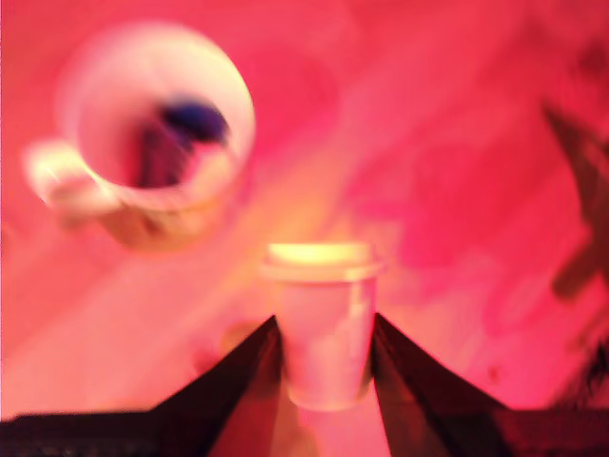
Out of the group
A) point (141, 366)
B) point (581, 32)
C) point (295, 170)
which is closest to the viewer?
point (141, 366)

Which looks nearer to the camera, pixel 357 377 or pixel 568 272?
pixel 357 377

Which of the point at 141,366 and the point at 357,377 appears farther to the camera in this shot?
the point at 141,366

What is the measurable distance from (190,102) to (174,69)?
0.95 inches

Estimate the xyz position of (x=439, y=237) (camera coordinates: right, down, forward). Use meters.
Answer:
(0.087, 0.006, 0.276)

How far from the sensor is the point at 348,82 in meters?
0.299

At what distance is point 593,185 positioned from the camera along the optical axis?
293 millimetres

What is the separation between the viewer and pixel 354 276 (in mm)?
103

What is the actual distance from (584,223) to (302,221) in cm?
18.6

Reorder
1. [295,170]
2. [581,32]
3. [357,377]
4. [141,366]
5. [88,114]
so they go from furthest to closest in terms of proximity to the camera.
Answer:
[581,32]
[295,170]
[141,366]
[88,114]
[357,377]

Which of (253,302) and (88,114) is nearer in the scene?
(88,114)

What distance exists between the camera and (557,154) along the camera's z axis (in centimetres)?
29.7

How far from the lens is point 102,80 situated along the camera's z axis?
198mm

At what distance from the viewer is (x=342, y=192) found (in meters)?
0.279

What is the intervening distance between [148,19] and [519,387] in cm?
33.6

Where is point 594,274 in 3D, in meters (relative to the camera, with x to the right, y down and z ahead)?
(0.185, 0.029, 0.277)

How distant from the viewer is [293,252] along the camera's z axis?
10.6 centimetres

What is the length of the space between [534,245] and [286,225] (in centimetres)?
15.9

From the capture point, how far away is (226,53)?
0.298 metres

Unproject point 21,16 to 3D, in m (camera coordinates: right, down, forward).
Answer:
(-0.192, -0.145, 0.294)

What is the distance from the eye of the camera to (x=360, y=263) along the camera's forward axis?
0.348 feet

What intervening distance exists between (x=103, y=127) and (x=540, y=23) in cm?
31.5

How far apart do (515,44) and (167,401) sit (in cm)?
34.0
